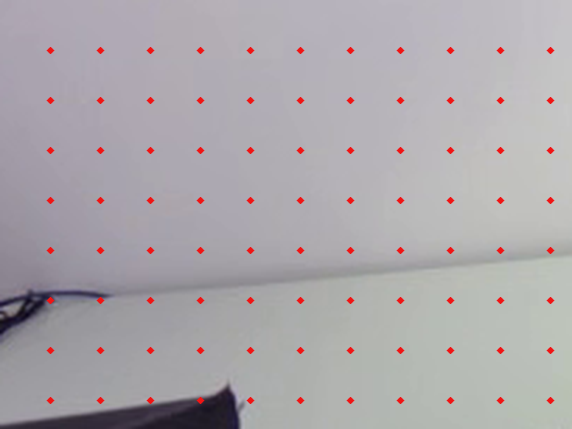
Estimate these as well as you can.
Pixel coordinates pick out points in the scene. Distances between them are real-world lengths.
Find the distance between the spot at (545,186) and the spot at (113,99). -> 0.555 meters.
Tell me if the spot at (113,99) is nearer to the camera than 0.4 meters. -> No.
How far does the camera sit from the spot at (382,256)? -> 0.799 meters.
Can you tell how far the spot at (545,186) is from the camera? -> 0.756 meters.
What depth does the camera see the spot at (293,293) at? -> 0.762 meters.
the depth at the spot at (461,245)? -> 0.787 meters.
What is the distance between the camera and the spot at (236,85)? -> 0.753 meters.
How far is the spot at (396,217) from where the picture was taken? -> 0.782 meters.
